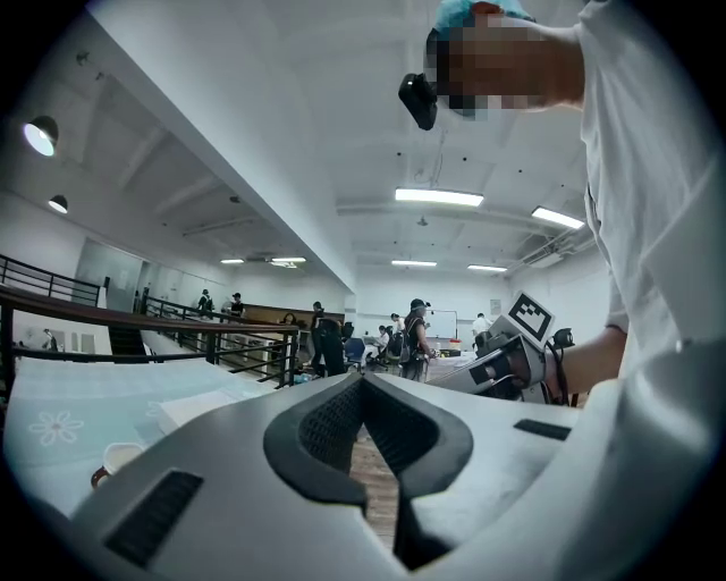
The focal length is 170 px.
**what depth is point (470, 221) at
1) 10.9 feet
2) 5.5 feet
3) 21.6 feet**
1

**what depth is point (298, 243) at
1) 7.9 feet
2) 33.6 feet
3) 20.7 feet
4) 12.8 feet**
1

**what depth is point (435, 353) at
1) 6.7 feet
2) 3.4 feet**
1

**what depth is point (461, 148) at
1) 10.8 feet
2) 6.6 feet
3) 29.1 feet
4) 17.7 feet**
2

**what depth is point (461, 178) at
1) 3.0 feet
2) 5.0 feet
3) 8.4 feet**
3

